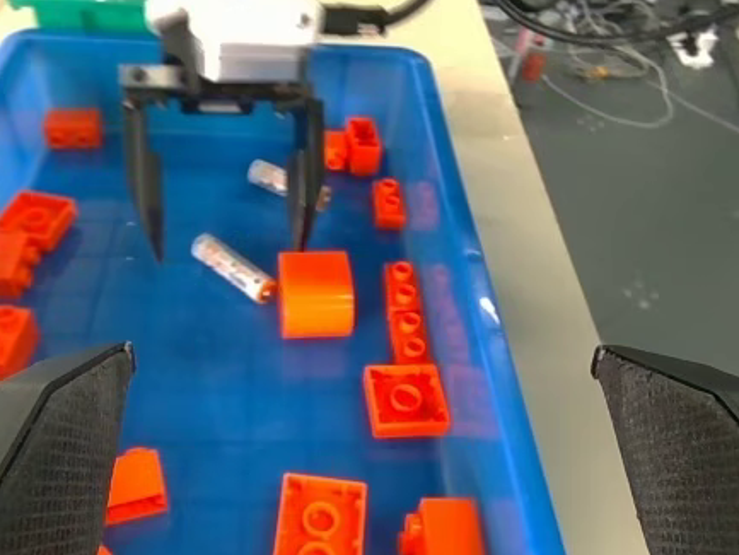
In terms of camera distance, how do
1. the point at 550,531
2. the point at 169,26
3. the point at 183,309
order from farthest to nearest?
the point at 183,309 > the point at 169,26 > the point at 550,531

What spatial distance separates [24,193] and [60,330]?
0.08 m

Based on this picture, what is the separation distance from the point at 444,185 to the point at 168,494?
172mm

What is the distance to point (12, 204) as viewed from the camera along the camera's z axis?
0.32m

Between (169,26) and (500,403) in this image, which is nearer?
(500,403)

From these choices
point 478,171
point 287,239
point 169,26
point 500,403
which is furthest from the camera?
point 478,171

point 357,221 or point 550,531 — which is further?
point 357,221

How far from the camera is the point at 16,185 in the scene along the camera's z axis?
33.2cm

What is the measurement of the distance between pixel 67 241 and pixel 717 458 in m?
0.31

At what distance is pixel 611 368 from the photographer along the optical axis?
101 millimetres

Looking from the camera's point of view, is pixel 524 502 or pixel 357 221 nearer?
pixel 524 502

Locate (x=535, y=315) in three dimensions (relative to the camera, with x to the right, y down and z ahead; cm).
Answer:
(8.0, 1.9, 33.4)

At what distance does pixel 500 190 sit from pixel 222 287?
0.18 metres

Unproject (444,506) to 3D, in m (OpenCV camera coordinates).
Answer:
(0.024, 0.076, 0.219)

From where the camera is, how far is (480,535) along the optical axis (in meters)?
0.21

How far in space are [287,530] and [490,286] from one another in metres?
0.12

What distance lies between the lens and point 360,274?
1.087 feet

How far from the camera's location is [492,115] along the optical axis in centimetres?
46.6

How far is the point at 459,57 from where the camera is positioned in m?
0.53

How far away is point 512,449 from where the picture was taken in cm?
20.8

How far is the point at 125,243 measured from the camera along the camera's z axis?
32.6 centimetres

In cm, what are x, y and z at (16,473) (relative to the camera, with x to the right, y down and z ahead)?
(-3.4, 1.9, 6.1)

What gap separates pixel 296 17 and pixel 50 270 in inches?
6.49
